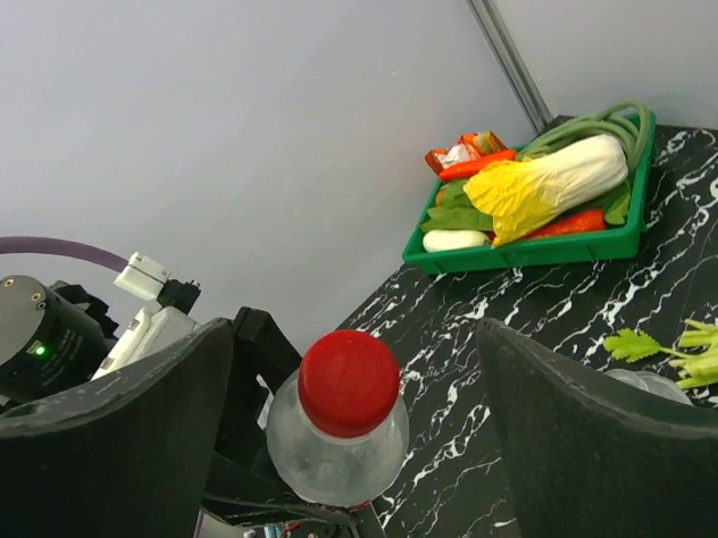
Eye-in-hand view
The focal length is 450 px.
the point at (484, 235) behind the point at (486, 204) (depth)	11.0 cm
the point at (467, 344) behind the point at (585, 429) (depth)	57.1 cm
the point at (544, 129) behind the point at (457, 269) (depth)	14.1 cm
